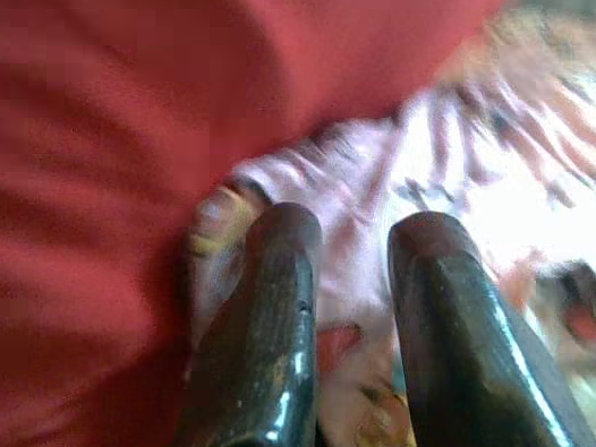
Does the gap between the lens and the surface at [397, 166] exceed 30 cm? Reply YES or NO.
YES
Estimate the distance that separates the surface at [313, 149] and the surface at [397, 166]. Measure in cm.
~9.0 cm
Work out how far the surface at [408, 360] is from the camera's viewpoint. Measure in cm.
~8.2 cm
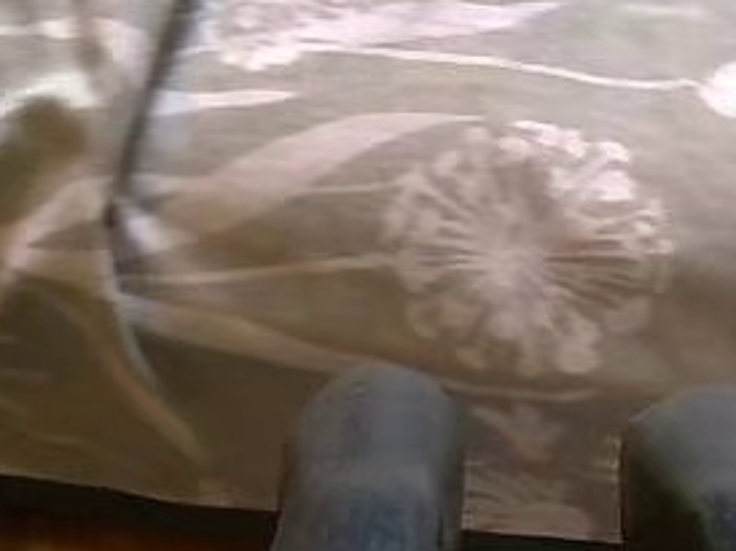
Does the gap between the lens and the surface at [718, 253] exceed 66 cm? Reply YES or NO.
NO
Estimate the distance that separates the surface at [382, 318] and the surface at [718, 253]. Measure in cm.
~10.4 cm
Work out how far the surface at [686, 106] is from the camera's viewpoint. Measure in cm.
~32.9 cm
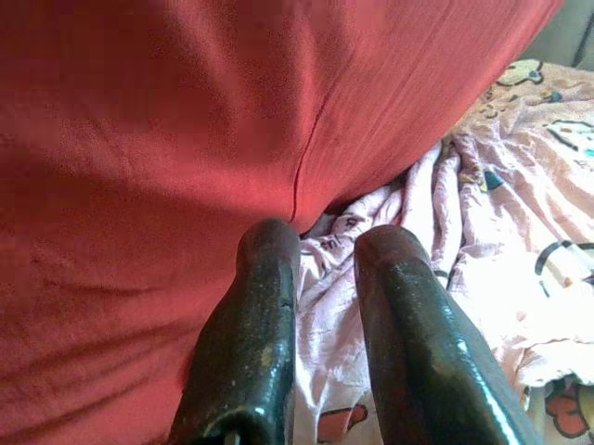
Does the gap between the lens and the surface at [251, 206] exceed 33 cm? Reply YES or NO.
NO
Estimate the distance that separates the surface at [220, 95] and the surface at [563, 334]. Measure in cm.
~43.2 cm
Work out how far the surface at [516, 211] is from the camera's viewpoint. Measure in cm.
~60.2 cm
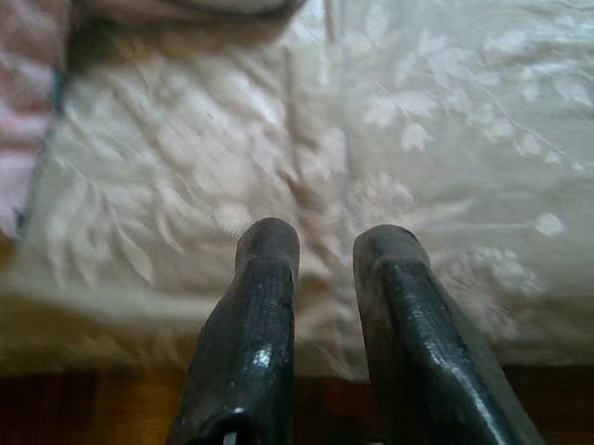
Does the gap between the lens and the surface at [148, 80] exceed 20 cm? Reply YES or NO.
YES
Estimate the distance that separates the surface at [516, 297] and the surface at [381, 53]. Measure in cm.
~25.2 cm
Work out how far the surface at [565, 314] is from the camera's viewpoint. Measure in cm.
~29.9 cm
